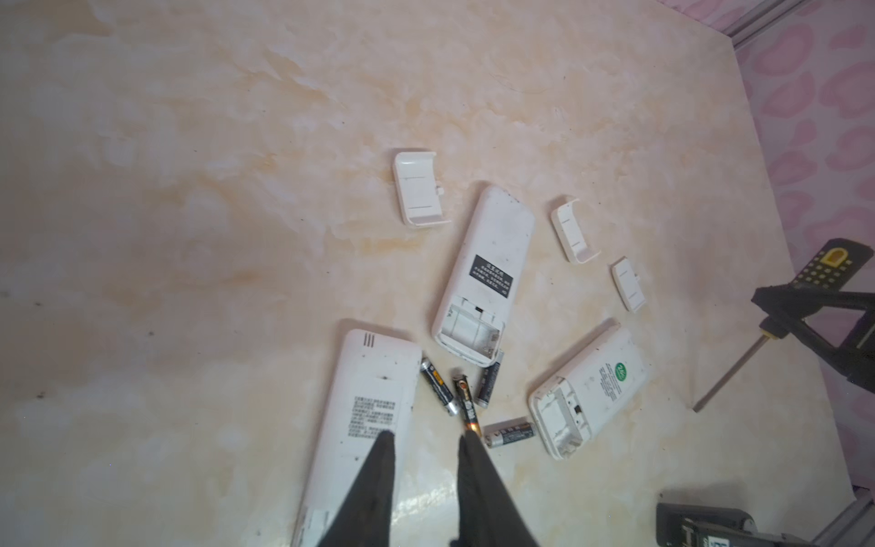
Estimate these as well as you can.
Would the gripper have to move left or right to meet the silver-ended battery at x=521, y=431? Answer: right
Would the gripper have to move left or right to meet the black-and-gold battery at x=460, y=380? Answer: right
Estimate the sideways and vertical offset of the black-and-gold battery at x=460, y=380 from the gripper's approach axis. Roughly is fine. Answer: 0.03 meters right, 0.08 meters down
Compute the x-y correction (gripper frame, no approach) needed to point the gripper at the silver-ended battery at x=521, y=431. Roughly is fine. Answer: 0.08 meters right, 0.12 meters down
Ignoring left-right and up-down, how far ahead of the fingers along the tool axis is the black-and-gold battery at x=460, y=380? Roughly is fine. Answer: 0.10 meters
